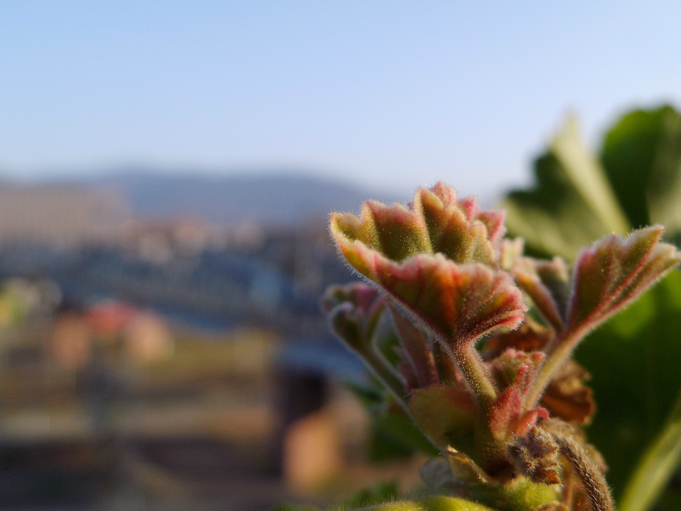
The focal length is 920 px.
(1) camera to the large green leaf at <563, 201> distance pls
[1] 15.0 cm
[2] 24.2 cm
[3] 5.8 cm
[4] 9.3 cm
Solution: [1] 15.0 cm
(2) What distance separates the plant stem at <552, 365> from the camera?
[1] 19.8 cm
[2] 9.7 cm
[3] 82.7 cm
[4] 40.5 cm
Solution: [2] 9.7 cm
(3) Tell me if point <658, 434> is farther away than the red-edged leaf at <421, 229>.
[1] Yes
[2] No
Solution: [1] Yes
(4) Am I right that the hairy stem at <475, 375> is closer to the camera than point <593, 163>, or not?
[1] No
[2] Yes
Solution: [2] Yes
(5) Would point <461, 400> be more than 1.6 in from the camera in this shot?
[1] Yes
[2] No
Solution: [1] Yes
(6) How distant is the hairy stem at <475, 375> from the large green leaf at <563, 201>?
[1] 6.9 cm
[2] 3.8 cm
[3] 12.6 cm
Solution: [1] 6.9 cm
